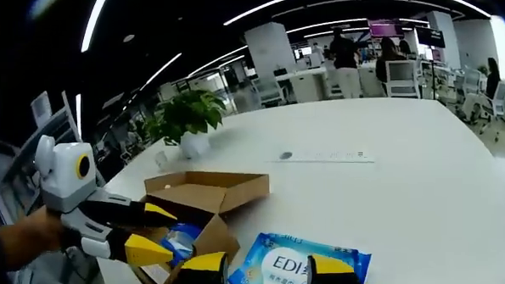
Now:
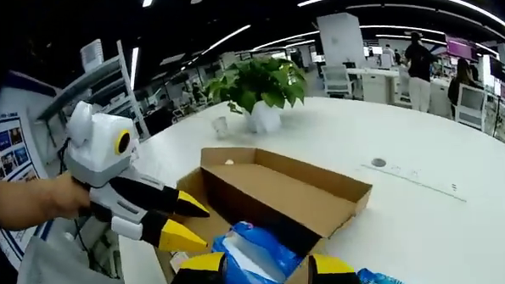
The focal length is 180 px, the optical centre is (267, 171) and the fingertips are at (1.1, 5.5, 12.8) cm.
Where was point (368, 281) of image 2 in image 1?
[264, 240]
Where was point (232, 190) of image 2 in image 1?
[172, 204]
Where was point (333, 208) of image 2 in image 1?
[233, 197]
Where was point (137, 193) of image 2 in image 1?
[105, 213]
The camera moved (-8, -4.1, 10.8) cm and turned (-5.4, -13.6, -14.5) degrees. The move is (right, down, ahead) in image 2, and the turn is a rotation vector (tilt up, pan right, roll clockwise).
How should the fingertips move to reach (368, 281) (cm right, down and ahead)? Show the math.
Match in image 1: (264, 240)
Lens distortion: too large to triangulate
Depth by eye ≈ 15.2 cm
Right of the camera ≈ 11.5 cm
Down from the camera ≈ 12.4 cm
Offset = (right, down, depth) - fingertips = (11.5, 12.4, 15.2) - (1.1, 5.5, 12.8) = (10.4, 6.9, 2.4) cm
Between the fingers? no
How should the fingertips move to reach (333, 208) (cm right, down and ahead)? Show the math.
Match in image 1: (233, 197)
Lens distortion: too large to triangulate
Depth by eye ≈ 24.3 cm
Right of the camera ≈ 9.6 cm
Down from the camera ≈ 5.4 cm
Offset = (right, down, depth) - fingertips = (9.6, 5.4, 24.3) - (1.1, 5.5, 12.8) = (8.5, -0.1, 11.5) cm
Between the fingers? no
